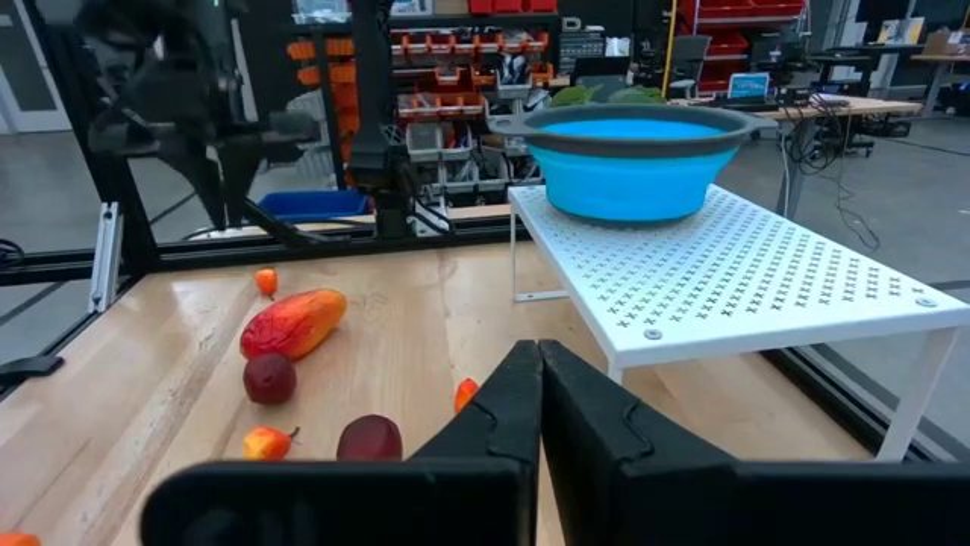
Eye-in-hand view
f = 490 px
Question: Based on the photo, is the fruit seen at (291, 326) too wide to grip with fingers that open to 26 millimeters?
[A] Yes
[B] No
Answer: A

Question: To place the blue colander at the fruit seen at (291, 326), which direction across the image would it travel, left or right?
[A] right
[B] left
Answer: B

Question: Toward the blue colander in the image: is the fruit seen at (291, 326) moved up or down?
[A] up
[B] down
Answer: A

